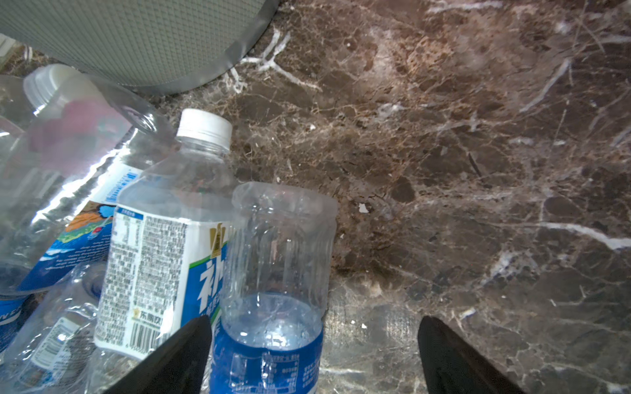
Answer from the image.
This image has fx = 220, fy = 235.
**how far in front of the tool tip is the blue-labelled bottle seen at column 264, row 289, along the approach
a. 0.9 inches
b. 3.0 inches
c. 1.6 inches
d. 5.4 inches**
a

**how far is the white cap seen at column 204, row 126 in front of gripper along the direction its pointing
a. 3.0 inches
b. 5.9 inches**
a

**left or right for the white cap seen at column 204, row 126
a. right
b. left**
b

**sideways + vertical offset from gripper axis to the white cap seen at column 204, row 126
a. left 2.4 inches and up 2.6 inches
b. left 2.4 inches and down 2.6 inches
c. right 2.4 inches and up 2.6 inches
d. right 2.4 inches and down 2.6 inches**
a

